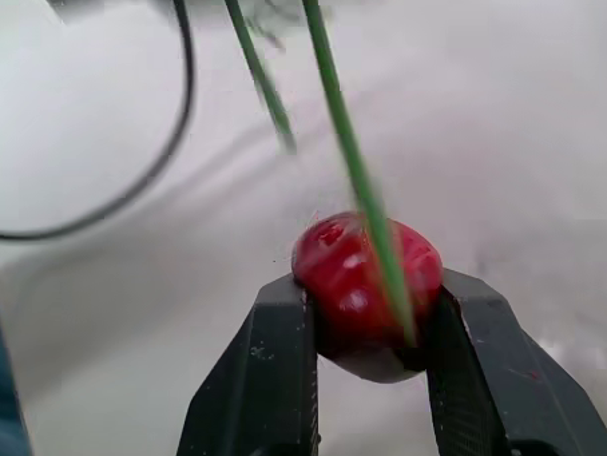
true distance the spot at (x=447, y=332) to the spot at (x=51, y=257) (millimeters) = 268
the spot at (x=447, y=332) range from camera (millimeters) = 76
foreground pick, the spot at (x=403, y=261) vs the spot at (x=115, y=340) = spot at (x=403, y=261)
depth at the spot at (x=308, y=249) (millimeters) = 85
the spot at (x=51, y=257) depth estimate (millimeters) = 292
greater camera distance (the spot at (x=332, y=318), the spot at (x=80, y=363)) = spot at (x=80, y=363)
